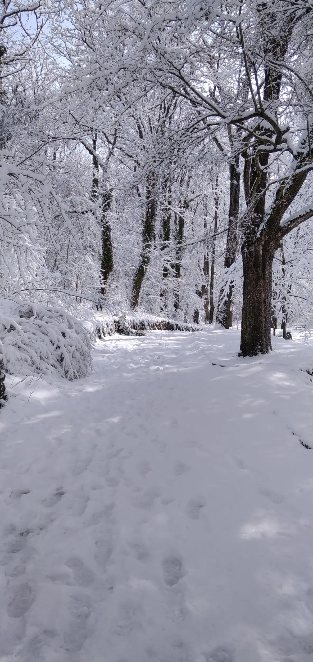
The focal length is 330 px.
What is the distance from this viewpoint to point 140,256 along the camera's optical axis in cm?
1363

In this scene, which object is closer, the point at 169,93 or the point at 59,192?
the point at 169,93

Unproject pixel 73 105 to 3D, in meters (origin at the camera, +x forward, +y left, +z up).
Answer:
(4.16, 1.04, 2.85)

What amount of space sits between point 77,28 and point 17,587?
21.4ft

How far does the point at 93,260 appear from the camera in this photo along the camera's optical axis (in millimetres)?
13000

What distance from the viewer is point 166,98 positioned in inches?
186

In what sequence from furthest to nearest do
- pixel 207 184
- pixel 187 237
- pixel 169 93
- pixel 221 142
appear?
1. pixel 187 237
2. pixel 207 184
3. pixel 221 142
4. pixel 169 93

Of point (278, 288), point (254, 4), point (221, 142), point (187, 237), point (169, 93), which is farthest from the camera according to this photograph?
point (187, 237)

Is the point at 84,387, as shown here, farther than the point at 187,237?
No

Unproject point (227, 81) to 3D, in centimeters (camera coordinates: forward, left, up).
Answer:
(634, -138, 481)

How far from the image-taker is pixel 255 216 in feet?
18.5

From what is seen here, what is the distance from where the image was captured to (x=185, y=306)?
77.5 ft

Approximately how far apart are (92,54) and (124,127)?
7535 millimetres

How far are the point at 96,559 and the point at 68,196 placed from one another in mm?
10900

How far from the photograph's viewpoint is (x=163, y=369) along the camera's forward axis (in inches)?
253

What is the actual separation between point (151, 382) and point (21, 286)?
2698mm

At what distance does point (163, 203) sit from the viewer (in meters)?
12.7

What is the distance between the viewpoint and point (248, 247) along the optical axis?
577 centimetres

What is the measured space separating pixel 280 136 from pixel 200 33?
1.79 m

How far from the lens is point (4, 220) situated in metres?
2.98

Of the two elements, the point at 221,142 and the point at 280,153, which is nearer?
the point at 280,153

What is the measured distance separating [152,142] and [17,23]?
4352 millimetres

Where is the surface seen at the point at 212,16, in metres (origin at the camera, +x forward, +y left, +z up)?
(2.97, -0.50, 2.84)
